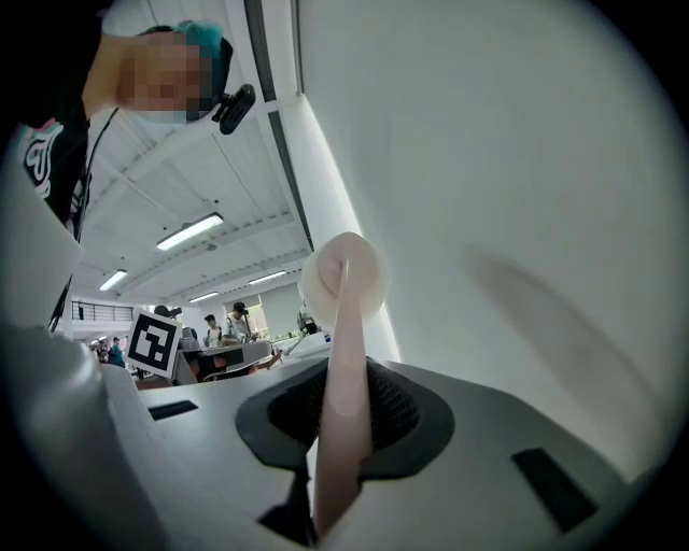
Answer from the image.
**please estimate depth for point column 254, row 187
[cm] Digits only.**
145.8

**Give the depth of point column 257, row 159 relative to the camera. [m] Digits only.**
1.184

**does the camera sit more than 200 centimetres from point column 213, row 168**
No.

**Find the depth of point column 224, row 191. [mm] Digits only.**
1329

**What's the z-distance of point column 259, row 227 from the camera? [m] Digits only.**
2.007

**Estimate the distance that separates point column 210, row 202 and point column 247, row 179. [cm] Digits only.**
50.7

